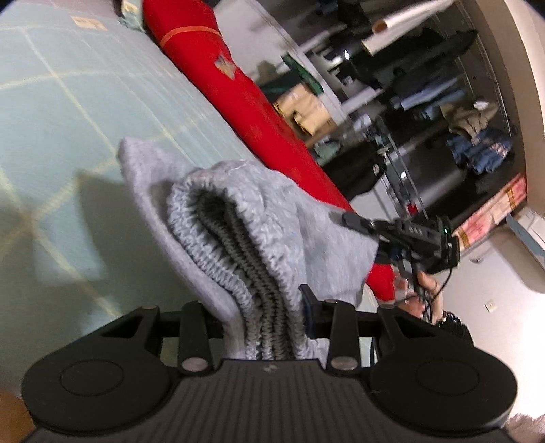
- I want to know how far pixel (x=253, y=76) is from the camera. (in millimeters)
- 2128 mm
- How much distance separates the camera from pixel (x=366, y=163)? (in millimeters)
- 1769 mm
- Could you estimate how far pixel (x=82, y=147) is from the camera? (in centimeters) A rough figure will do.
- 20 cm
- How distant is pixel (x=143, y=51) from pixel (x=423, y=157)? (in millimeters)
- 3061 mm
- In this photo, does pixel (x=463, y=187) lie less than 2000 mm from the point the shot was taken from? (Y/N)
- N
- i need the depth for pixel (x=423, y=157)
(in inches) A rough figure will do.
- 101 in
